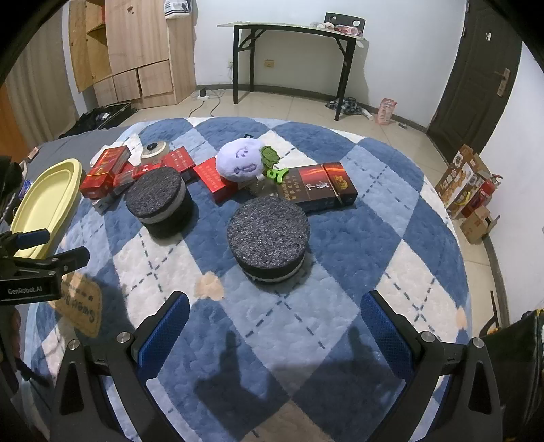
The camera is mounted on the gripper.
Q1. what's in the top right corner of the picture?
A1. it's a dark brown door.

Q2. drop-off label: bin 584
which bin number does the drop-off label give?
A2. bin 584

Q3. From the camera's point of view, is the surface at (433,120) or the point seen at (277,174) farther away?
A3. The surface at (433,120)

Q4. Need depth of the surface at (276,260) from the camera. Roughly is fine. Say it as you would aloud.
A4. One hundred eighty-four millimetres

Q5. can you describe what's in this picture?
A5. a table with a checked cloth holds two round black items, some red and dark boxes and a yellow container, with black gripper parts at the edges and a room behind it.

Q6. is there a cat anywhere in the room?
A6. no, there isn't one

